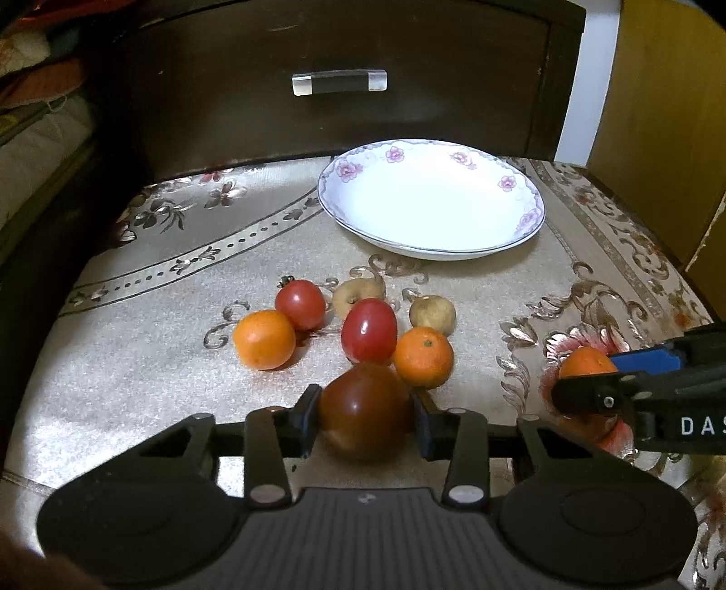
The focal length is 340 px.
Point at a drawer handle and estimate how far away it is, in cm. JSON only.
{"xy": [336, 81], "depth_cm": 26.2}
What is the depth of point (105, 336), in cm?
18.9
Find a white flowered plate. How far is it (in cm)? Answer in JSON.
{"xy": [429, 199], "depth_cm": 27.9}
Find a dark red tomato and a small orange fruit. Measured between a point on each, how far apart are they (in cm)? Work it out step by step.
Dark red tomato: at (369, 335), depth: about 16.8 cm
Small orange fruit: at (424, 353), depth: about 16.3 cm
Gap across the image: about 2.9 cm
Depth gap = 16.8 - 16.3 = 0.5 cm
Distance = sqrt(gap across the image^2 + depth gap^2) = sqrt(2.9^2 + 0.5^2) = 2.9 cm
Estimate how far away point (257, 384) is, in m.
0.174
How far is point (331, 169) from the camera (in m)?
0.269
